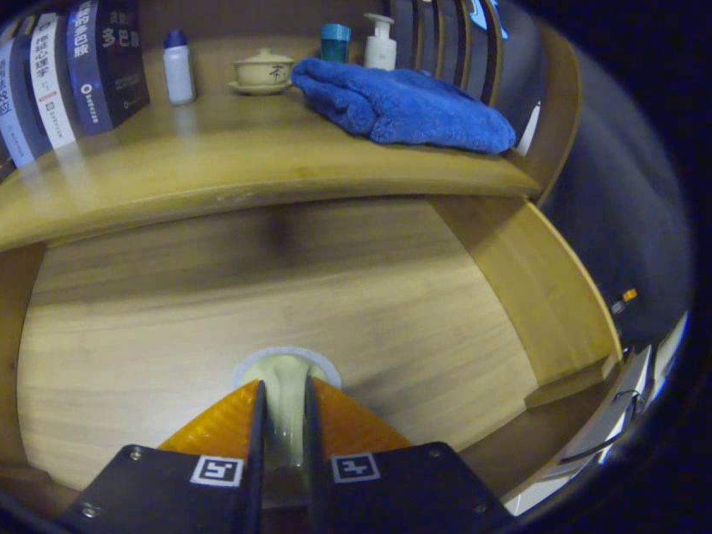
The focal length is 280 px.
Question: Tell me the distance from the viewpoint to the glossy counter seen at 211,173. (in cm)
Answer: 12 cm.

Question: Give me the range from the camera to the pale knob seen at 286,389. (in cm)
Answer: 13 cm.

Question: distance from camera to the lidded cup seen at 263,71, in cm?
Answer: 24 cm.

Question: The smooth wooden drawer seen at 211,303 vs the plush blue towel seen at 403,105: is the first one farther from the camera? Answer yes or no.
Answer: Yes.

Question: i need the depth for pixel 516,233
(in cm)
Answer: 24 cm.

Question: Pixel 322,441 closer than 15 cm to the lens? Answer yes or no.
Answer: Yes.

